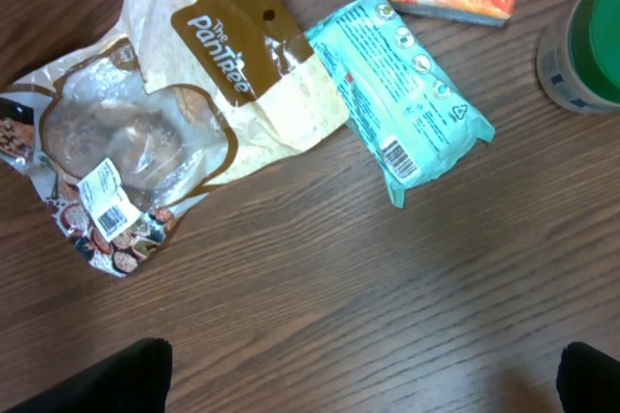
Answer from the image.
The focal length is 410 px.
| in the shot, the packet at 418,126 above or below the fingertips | above |
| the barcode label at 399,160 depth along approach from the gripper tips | 178 millimetres |
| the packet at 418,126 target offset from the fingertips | 31 millimetres to the right, 15 millimetres up, 179 millimetres forward |
